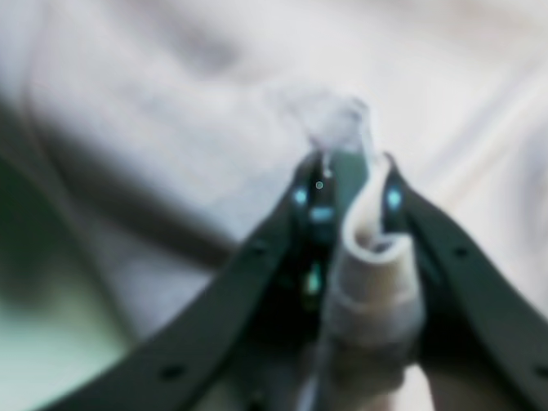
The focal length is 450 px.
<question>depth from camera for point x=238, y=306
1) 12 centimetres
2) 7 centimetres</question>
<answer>2) 7 centimetres</answer>
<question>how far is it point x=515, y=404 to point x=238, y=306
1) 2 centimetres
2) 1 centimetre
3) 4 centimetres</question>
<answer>3) 4 centimetres</answer>
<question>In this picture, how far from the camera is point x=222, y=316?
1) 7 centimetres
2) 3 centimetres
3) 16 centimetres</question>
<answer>1) 7 centimetres</answer>
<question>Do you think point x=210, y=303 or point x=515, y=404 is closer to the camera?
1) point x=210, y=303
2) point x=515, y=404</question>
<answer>2) point x=515, y=404</answer>
